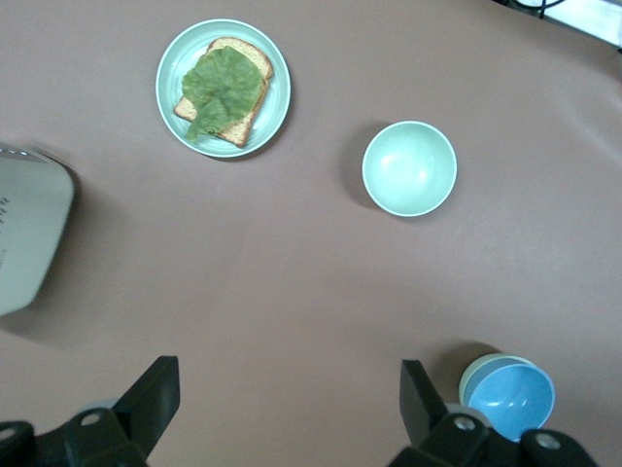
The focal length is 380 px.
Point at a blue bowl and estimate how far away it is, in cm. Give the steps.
Pixel: (509, 400)
Endpoints: (471, 364), (546, 420)
Size in the image = √((546 - 471)² + (420 - 364)²) = 94 px
Real size ≈ 13.6 cm
Depth = focal length · real size / size in the image = 380 · 13.6 / 94 = 55.0 cm
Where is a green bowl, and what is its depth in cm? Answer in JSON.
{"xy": [472, 375], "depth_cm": 56.6}
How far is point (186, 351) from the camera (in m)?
0.62
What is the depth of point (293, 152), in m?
0.59
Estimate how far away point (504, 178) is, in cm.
59.1
